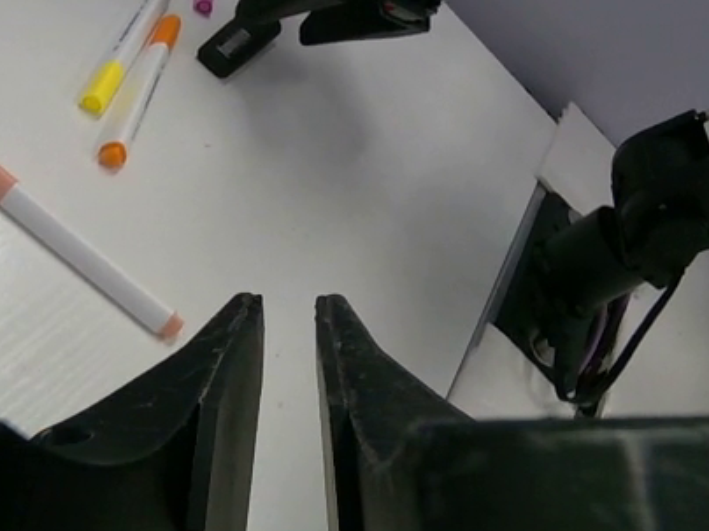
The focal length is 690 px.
<question>From the camera's point of view, how much farther is the point at x=401, y=221 than the point at x=141, y=30?</question>
<answer>8.3 cm</answer>
<question>What distance separates the point at x=404, y=169 from the point at x=141, y=30?</question>
<answer>20.4 cm</answer>
<question>Say the depth of the point at x=687, y=30.</question>
<answer>67.0 cm</answer>
<question>For the log: distance between the point at x=332, y=127 and the point at x=687, y=30?</question>
<answer>42.1 cm</answer>
<question>In this picture, how far from the camera is the point at x=332, y=127?</question>
<answer>45.6 cm</answer>
